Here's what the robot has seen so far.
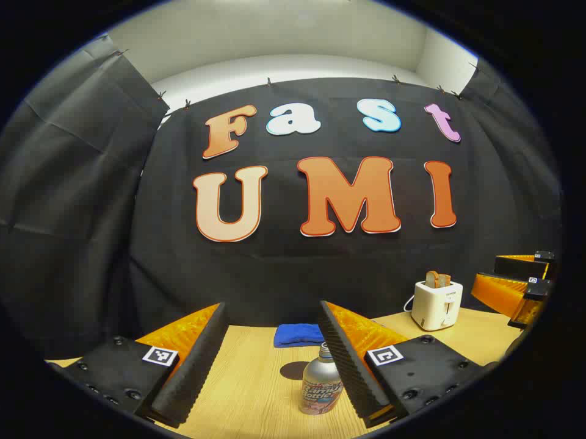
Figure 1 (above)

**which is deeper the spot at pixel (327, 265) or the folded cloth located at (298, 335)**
The spot at pixel (327, 265) is deeper.

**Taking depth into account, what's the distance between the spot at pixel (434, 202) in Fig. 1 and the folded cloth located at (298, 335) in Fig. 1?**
Close to 0.791 metres.

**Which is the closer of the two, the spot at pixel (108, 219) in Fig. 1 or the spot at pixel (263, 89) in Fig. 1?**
Looks like the spot at pixel (108, 219) in Fig. 1.

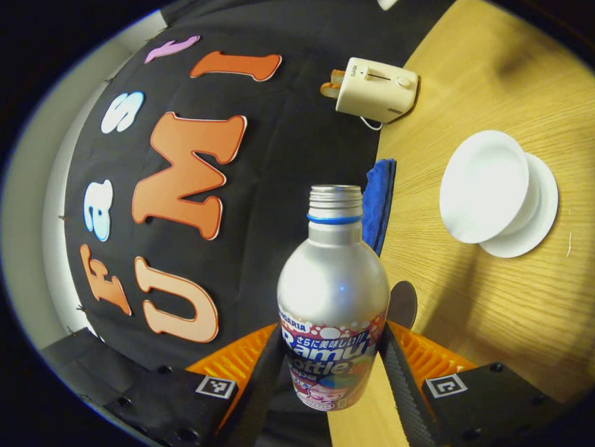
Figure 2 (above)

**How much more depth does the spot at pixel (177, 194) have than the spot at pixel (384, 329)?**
Looks like 0.415 metres.

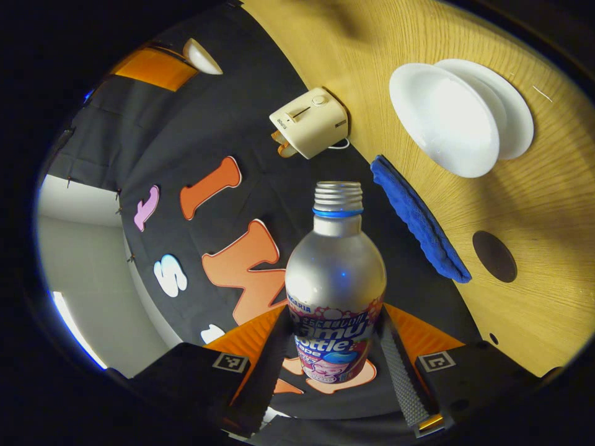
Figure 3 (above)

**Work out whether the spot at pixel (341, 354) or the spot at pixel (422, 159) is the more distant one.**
the spot at pixel (422, 159)

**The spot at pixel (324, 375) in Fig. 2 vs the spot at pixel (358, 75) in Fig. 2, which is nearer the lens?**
The spot at pixel (324, 375) in Fig. 2, I think.

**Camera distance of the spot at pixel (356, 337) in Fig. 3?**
Roughly 0.093 metres.

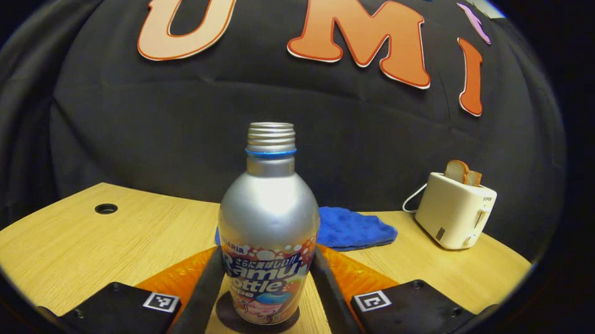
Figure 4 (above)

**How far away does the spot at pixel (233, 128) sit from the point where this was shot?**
0.369 metres.

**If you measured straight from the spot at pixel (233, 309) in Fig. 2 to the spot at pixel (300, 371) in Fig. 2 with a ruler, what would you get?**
roughly 0.496 metres

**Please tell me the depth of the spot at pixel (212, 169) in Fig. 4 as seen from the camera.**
0.395 metres or so.

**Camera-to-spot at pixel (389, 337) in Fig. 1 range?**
Close to 0.080 metres.

